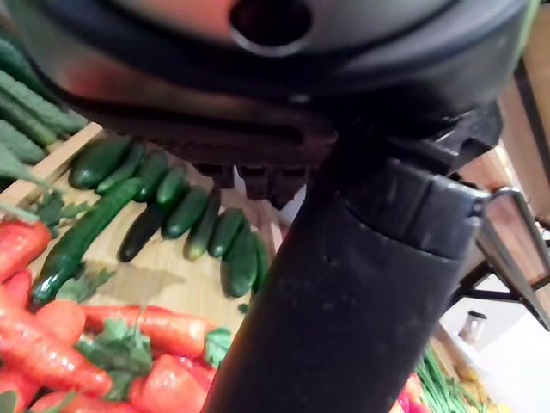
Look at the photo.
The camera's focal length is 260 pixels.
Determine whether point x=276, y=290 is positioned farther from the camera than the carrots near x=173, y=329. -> No
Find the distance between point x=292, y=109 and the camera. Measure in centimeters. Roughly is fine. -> I'd say 5 centimeters.
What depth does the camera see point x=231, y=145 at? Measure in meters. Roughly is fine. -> I'd estimate 0.07 meters.
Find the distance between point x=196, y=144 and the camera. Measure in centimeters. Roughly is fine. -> Somewhere near 7 centimeters.
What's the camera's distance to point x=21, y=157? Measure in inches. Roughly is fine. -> Approximately 12 inches.
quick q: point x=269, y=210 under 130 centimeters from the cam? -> Yes
